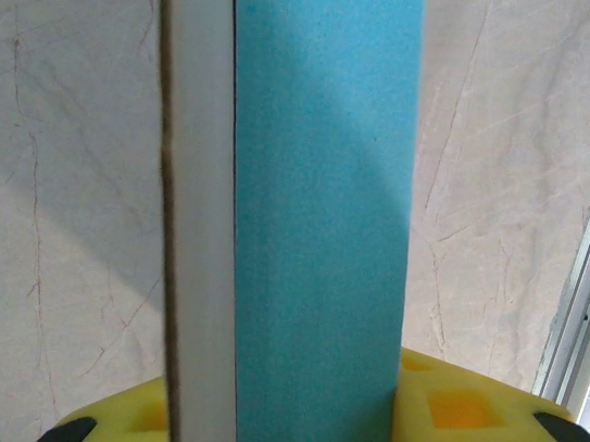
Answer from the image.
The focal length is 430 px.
**what depth is pixel (71, 302) at
Answer in metres.**
0.185 m

**When you look at this photo, can you tell me which of the two, pixel (549, 430) or pixel (492, 360), is positioned farther away from the camera that took it?**
pixel (492, 360)

**I'd like to know the distance between pixel (549, 430) and pixel (154, 295). Answer in metres.**
0.163 m

**Quick one: depth of pixel (576, 165) in metres?**
0.216 m

**Where along the depth axis is pixel (530, 106), counting from the camera in metres?**
0.206 m

**How far into the scene is pixel (154, 295), counting from the camera in metres?**
0.190 m

